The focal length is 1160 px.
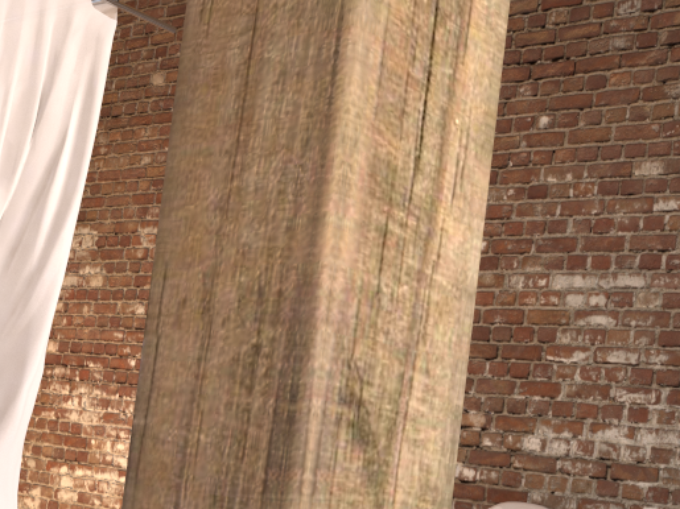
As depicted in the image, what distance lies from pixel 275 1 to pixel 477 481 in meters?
3.09

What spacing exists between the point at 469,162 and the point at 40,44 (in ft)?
6.02

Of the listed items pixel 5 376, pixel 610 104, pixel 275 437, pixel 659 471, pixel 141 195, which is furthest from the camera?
pixel 141 195

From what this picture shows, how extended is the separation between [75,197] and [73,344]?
315 cm

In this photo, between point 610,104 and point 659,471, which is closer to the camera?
point 659,471

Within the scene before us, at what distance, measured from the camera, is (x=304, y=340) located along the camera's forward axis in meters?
1.27

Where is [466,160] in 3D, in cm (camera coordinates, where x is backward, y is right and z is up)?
(-147, 16, 12)

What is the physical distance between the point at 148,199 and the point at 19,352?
2967mm

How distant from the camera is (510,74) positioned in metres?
4.53

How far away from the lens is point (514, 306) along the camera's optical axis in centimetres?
429

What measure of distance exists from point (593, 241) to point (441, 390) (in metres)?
2.81

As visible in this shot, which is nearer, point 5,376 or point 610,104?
point 5,376

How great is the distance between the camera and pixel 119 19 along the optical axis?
20.7 ft

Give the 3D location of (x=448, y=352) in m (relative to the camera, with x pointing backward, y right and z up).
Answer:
(-1.43, 0.13, -0.12)

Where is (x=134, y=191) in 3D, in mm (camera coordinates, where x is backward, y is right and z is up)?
(-5951, -988, 289)

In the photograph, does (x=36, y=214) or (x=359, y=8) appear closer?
(x=359, y=8)

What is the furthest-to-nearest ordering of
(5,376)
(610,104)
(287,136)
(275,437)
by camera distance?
(610,104) > (5,376) > (287,136) > (275,437)

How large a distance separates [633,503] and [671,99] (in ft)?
4.61

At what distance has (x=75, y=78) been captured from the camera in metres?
3.09

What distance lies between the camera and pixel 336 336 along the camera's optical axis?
1.29 metres

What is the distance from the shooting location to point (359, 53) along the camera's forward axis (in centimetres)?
133

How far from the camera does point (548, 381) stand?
4.12 meters

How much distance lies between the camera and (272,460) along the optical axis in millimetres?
1265
